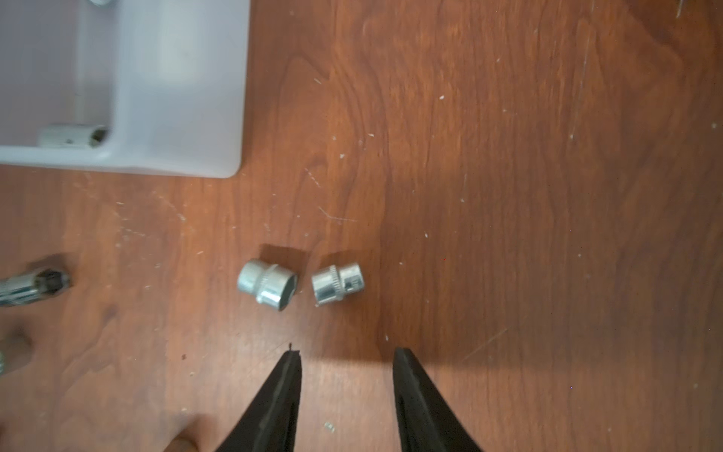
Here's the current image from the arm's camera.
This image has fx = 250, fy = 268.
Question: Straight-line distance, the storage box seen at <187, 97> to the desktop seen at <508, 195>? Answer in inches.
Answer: 5.5 inches

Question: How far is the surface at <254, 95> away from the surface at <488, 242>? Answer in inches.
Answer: 5.3 inches

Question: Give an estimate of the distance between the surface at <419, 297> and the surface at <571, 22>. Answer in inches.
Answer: 5.7 inches

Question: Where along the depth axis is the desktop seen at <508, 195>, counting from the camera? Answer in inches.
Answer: 4.9 inches

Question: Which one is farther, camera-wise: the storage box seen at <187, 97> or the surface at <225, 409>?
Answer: The surface at <225, 409>

